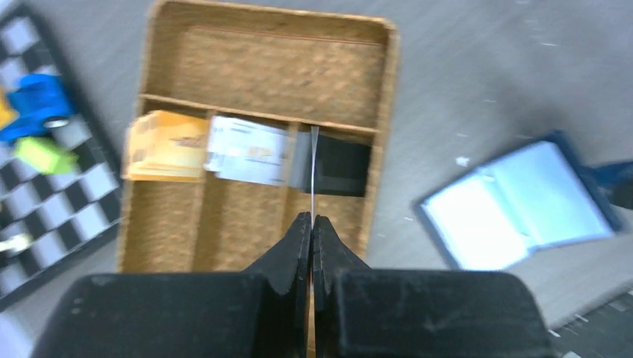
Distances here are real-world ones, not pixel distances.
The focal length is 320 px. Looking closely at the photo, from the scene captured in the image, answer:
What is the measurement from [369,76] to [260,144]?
140 millimetres

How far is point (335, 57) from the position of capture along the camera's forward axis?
1.169 ft

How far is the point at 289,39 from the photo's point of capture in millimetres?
364

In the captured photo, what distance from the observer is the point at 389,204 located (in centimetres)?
35.4

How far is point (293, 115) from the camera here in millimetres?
367

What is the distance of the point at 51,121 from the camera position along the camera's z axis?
0.38 m

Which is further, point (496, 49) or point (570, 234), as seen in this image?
point (496, 49)

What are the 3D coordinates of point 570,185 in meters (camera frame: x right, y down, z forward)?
(0.235, 0.005, 0.295)

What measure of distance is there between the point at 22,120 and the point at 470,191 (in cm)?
50.4

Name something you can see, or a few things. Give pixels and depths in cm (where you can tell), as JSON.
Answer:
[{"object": "credit card", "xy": [313, 168]}, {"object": "woven tray", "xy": [384, 111], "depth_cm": 29.2}]

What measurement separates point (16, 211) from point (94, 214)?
0.375ft

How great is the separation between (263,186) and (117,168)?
0.18 metres

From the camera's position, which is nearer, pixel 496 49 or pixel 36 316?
pixel 496 49

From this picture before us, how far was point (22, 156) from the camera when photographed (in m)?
0.37

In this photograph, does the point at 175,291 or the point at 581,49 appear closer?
the point at 175,291

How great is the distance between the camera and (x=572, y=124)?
1.054 ft

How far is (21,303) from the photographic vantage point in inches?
17.35

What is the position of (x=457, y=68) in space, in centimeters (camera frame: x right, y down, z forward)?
(14.9, -11.7, 33.8)
